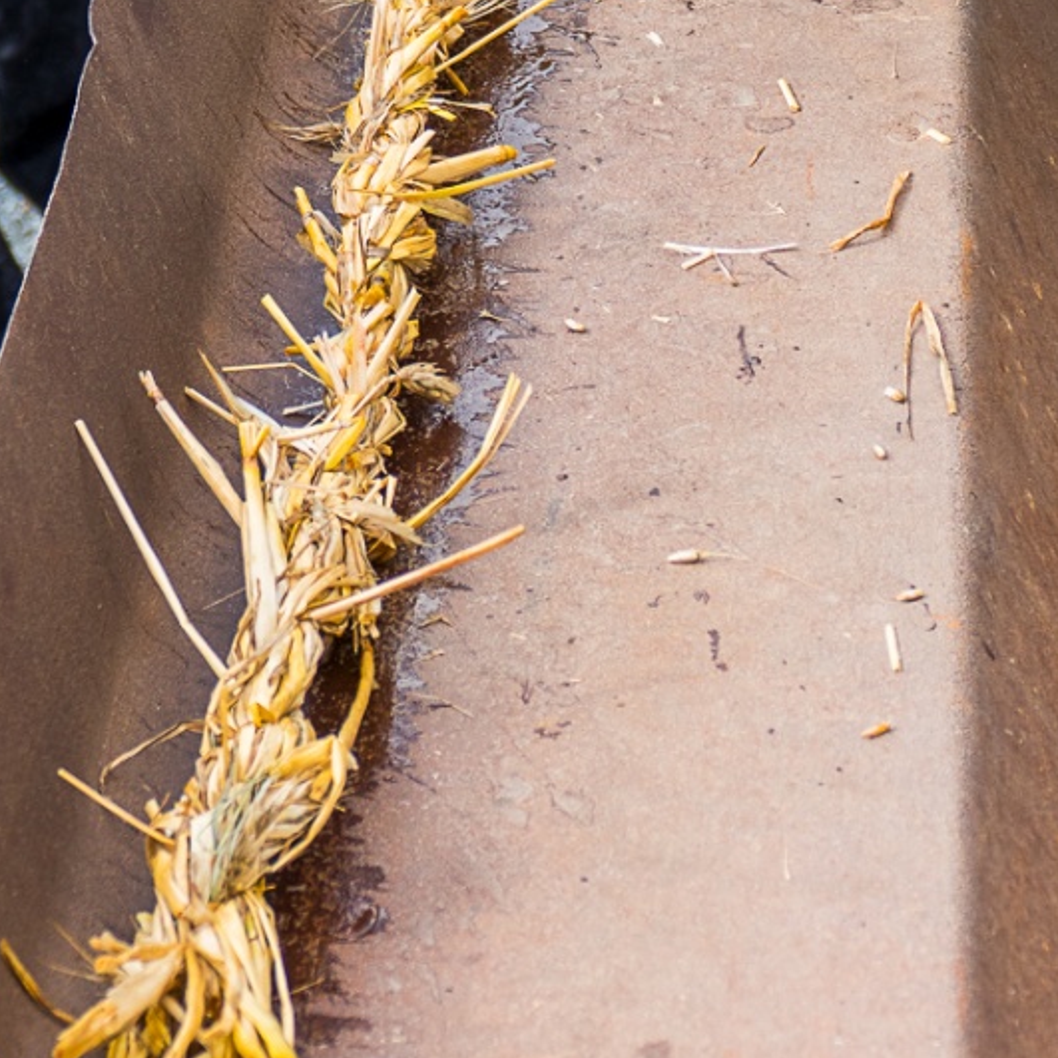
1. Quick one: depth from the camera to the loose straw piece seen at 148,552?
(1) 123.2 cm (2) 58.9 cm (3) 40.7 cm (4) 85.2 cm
1
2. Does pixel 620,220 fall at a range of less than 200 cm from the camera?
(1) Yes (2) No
1
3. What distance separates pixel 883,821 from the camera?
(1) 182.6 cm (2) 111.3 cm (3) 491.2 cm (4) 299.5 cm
2
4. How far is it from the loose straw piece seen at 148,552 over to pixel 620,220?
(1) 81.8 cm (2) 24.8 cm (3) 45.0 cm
2
